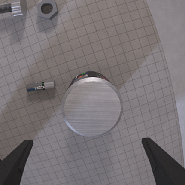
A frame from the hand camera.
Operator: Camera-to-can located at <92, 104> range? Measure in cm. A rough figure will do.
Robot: approx. 21 cm
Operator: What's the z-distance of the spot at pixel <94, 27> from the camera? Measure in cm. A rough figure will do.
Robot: approx. 30 cm
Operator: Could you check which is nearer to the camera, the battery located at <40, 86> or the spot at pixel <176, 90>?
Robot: the battery located at <40, 86>
